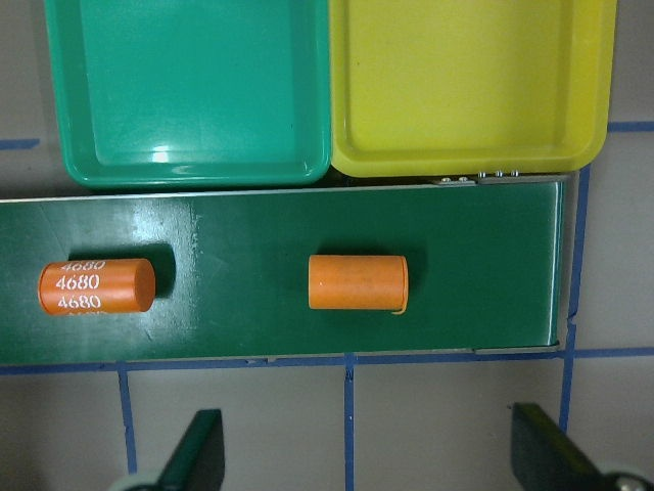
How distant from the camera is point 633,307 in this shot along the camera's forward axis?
501 millimetres

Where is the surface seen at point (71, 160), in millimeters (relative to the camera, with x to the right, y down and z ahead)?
(-242, -80, 445)

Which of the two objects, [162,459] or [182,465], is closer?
[182,465]

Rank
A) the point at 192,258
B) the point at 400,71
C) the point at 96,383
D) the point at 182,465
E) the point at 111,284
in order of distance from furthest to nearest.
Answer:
the point at 96,383
the point at 400,71
the point at 192,258
the point at 111,284
the point at 182,465

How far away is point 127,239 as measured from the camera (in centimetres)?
41.9

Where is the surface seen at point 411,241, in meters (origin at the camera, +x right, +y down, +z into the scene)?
(0.072, -0.003, 0.419)

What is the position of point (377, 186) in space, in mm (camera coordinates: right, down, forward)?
(43, -52, 422)

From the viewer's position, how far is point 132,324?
0.435 metres

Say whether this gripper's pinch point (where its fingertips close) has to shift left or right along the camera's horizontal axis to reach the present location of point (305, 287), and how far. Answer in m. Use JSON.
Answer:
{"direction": "left", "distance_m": 0.033}

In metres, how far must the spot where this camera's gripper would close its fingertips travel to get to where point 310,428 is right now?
0.392

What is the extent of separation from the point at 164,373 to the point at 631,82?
556 mm

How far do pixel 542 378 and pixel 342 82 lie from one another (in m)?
0.375

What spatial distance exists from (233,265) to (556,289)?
0.291 meters

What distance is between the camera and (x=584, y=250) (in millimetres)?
488

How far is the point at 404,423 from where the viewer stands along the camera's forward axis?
523 mm

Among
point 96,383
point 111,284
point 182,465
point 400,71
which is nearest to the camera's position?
point 182,465

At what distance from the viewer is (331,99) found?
0.432 metres

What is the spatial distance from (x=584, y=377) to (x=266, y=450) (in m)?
0.358

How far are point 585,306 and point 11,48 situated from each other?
2.055ft

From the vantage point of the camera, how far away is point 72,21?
43.4 centimetres

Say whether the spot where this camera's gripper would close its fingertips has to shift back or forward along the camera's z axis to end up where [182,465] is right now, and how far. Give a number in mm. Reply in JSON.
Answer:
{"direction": "back", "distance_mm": 47}

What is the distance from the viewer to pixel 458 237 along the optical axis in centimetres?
41.8

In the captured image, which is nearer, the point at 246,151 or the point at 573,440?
the point at 246,151

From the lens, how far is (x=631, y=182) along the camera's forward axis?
475 millimetres

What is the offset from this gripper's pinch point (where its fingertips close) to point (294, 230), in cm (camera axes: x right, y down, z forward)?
(-4.2, -7.1, 25.7)

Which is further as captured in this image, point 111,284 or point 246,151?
point 246,151

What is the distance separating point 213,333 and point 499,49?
378 millimetres
